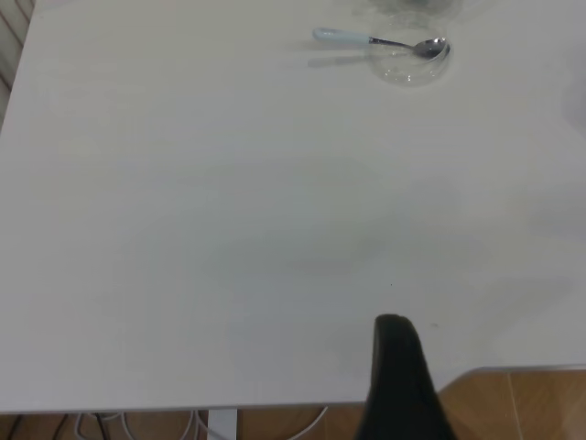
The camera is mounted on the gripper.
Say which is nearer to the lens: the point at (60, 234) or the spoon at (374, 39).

the point at (60, 234)

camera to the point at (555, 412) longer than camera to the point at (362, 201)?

yes

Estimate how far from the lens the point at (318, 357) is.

46.4 centimetres

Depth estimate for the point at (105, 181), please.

54.3 centimetres

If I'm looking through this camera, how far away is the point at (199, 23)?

62.5 centimetres

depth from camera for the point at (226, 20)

62.5 centimetres

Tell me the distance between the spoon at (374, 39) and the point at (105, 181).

31.4 centimetres

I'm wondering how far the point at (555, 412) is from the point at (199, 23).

115.3 centimetres

